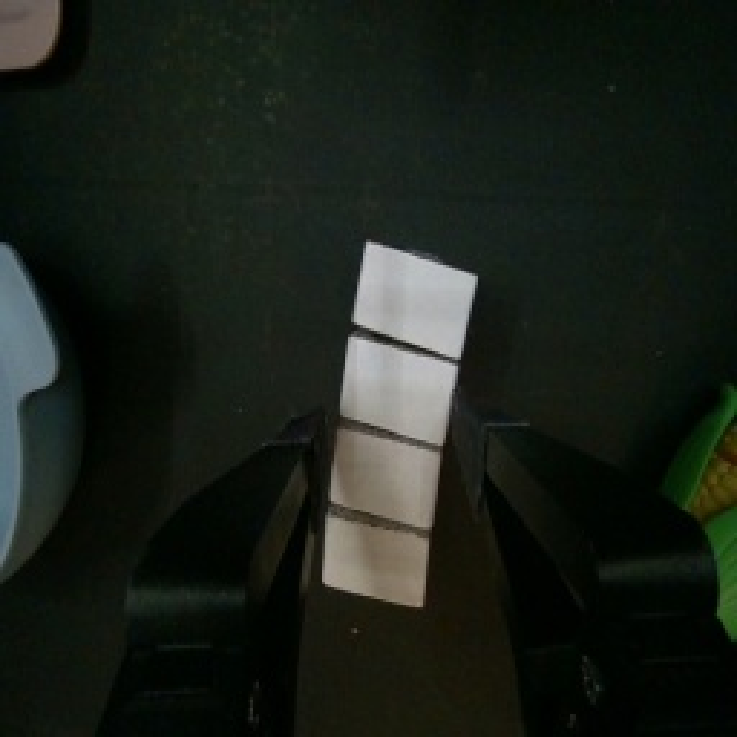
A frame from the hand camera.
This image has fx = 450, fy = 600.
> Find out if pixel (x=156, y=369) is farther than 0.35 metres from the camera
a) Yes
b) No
b) No
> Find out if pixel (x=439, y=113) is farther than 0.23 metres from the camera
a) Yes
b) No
b) No
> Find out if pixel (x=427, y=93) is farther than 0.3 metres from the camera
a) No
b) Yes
a) No
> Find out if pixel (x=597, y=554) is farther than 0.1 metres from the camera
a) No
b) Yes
a) No
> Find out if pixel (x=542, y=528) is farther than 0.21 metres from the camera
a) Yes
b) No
b) No
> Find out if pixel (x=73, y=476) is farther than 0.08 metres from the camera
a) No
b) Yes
b) Yes
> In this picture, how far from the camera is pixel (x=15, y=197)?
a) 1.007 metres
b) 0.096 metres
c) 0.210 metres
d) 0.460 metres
c) 0.210 metres
